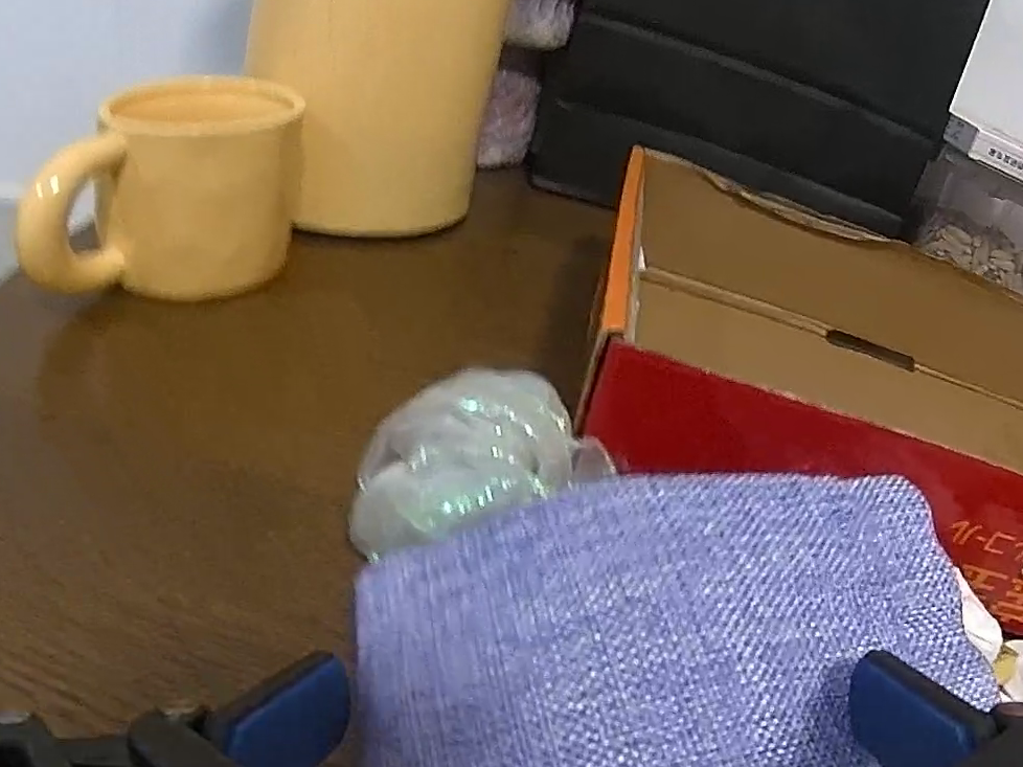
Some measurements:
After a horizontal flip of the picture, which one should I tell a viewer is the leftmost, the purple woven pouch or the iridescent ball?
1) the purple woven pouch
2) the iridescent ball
1)
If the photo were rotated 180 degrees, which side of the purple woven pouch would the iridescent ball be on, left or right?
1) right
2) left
1)
